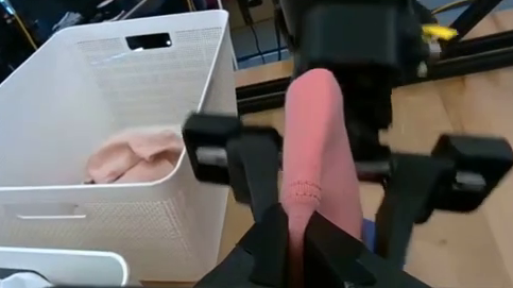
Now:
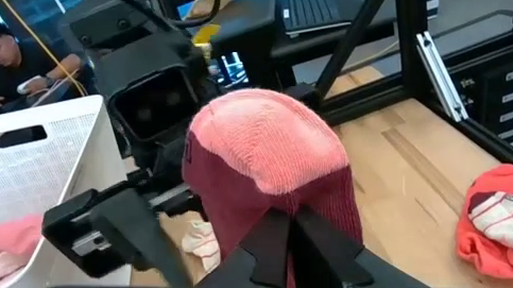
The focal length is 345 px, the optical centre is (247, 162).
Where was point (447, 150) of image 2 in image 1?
out of view
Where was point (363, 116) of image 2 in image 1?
[496, 69]
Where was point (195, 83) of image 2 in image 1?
moved
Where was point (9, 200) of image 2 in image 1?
[133, 97]
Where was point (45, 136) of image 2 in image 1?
[171, 43]
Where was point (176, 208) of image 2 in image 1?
moved
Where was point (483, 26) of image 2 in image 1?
out of view
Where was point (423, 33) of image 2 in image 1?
out of view
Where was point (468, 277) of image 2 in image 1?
out of view
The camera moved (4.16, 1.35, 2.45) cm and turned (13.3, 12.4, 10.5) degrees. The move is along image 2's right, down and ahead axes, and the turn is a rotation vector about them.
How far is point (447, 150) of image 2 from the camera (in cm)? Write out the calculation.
Same point in image 1: out of view, so can't triangulate
Depth ≈ 48.3 cm
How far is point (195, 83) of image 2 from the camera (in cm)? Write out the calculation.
Same point in image 1: it moved, so can't triangulate
Depth ≈ 19.7 cm
